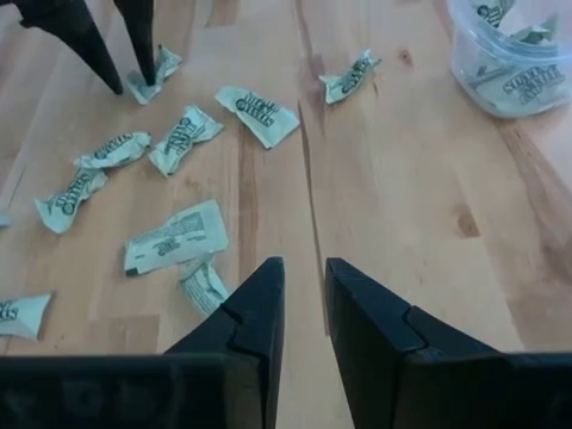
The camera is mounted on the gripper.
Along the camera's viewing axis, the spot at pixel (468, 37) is 0.227 m out.
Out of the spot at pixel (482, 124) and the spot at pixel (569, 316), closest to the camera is the spot at pixel (569, 316).
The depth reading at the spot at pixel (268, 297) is 0.080 m.
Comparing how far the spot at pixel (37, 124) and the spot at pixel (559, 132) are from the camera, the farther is the spot at pixel (37, 124).
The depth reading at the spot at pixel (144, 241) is 0.223 m.
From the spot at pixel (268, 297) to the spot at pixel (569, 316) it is 0.169 m.
